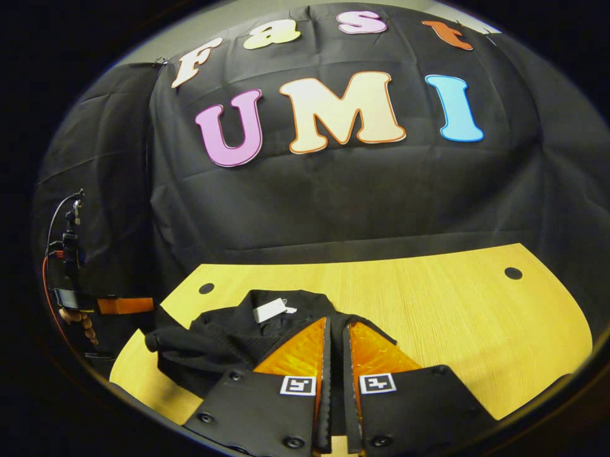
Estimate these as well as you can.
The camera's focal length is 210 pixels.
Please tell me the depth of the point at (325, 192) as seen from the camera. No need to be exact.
67 centimetres
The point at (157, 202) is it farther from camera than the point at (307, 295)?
yes
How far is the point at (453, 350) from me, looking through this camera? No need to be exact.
21 centimetres
